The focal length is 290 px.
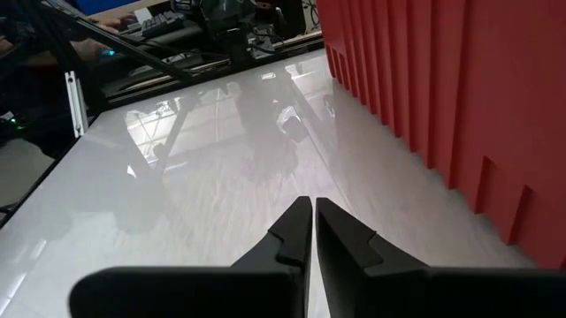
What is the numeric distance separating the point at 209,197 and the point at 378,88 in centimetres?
24.3

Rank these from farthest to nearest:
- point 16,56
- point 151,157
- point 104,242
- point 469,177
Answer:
point 16,56 → point 151,157 → point 104,242 → point 469,177

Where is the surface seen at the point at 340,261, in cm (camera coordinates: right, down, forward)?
(1.4, 2.5, 7.1)

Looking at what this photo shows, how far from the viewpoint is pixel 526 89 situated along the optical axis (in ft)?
0.50

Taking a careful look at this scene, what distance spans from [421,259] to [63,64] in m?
0.78

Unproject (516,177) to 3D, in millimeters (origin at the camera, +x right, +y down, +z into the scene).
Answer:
(149, 11, 181)

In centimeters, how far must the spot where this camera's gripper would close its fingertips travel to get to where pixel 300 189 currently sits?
21.0

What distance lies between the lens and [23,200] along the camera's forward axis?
1.427 ft

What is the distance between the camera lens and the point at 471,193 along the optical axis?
0.23m

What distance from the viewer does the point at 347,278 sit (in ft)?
0.22

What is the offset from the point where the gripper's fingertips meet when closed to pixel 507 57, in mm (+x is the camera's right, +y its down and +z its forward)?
(113, -75, 47)

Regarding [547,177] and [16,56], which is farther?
[16,56]

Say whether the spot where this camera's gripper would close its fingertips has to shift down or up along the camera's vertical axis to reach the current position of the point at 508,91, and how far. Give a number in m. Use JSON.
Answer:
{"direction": "up", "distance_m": 0.058}

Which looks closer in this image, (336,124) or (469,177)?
(469,177)

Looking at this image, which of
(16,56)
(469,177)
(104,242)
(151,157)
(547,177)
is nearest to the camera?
(547,177)

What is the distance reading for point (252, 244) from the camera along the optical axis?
276mm

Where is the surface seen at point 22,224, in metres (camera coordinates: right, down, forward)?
(-0.353, 0.087, 0.382)

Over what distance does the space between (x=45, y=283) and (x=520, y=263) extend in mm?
433

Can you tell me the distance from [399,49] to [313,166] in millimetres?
154

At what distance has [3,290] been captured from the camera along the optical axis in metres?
0.30

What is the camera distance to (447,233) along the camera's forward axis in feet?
0.78

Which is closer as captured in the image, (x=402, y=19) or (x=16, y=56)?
(x=402, y=19)

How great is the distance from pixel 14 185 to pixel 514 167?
0.68 m

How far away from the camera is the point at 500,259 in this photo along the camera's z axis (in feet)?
0.70

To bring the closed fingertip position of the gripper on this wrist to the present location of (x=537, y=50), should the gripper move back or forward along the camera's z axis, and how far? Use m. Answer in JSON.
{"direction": "forward", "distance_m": 0.030}

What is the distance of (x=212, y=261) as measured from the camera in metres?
0.27

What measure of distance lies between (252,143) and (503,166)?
11.71 inches
